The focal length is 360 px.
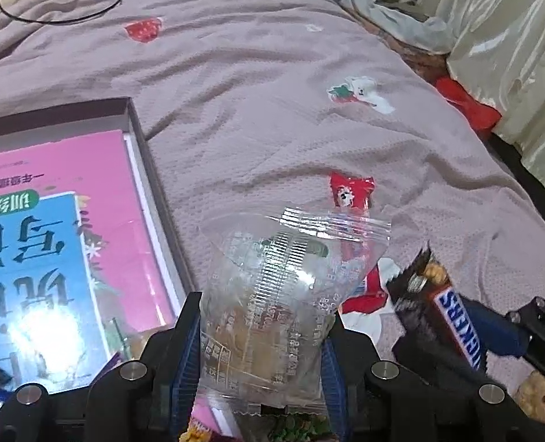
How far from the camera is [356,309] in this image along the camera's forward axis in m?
0.251

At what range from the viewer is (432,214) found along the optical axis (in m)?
0.329

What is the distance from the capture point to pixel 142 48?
36.5 centimetres

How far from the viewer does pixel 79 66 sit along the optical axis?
318 mm

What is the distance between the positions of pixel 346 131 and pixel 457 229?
5.99 inches

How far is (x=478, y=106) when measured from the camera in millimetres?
1234

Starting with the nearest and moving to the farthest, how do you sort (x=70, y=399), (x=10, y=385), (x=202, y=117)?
(x=70, y=399), (x=10, y=385), (x=202, y=117)

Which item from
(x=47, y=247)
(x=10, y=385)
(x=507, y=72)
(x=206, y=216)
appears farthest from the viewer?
(x=507, y=72)

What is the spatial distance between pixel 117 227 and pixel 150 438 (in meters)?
0.192

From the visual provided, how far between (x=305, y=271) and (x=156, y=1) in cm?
54.8

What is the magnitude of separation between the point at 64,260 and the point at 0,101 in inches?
7.34

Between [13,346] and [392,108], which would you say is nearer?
[13,346]

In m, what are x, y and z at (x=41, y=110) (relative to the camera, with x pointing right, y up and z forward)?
(-0.188, 0.089, 0.238)

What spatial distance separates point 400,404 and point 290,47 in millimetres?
463

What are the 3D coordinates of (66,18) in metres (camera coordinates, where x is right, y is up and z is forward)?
(-0.287, 0.284, 0.380)

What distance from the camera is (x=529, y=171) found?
120.9 cm

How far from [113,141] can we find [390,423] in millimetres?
282

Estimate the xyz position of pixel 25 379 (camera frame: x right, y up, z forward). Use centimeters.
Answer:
(-14.2, -9.4, 15.6)

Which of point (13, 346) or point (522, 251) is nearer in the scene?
point (13, 346)

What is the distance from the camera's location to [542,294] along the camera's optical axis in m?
0.308

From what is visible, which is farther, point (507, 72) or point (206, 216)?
point (507, 72)

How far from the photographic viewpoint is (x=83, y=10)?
401mm

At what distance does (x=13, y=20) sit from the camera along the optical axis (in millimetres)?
337
